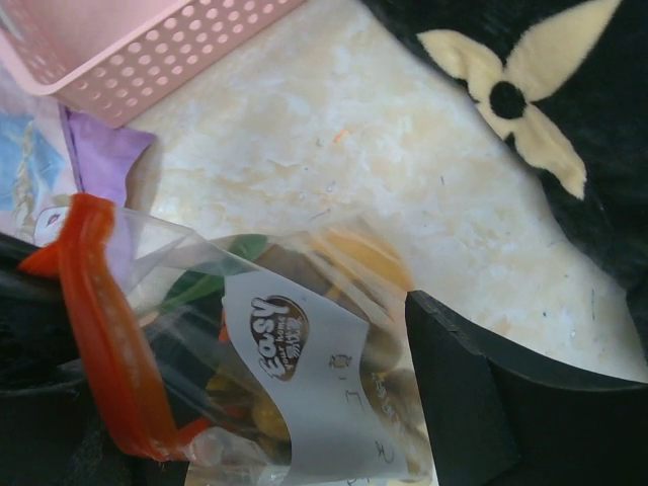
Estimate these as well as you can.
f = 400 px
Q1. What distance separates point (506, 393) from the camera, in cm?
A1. 7.3 cm

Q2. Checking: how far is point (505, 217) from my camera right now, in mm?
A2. 319 mm

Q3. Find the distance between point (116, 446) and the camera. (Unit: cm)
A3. 7.2 cm

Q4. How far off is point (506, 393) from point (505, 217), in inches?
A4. 10.8 in

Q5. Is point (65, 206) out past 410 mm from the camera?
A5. No

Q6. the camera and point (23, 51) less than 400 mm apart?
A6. Yes

